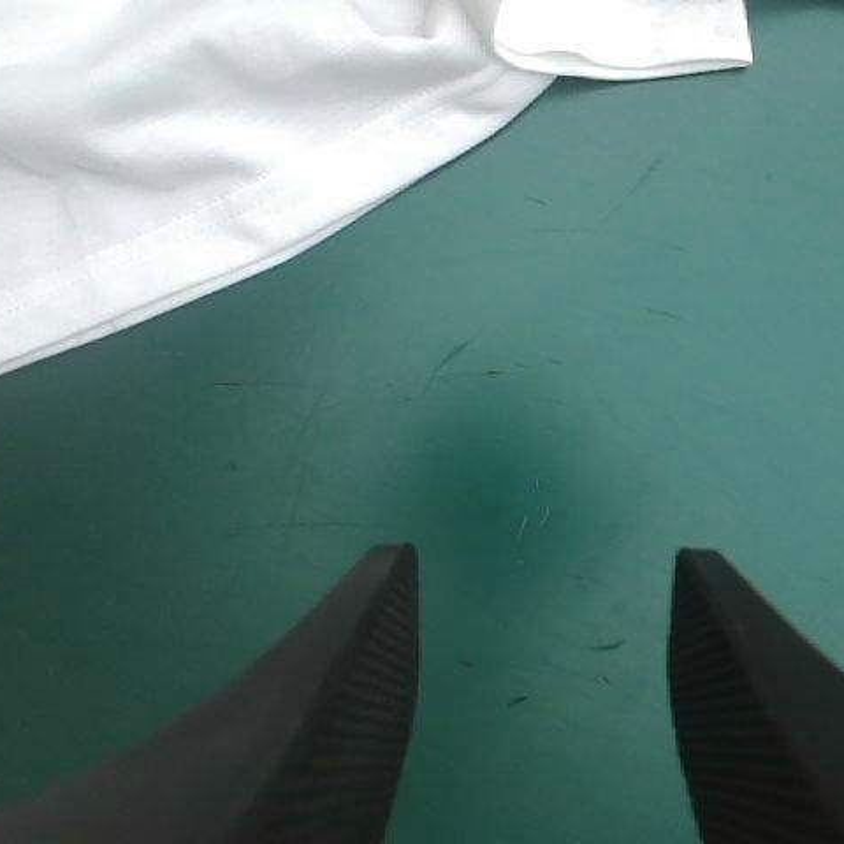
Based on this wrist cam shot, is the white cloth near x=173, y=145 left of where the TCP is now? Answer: Yes
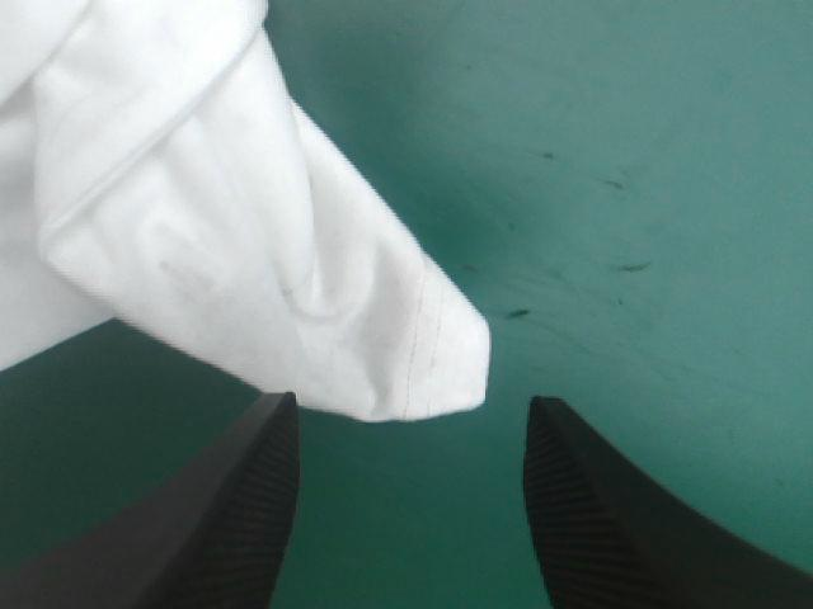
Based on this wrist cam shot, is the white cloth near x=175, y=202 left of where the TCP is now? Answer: Yes
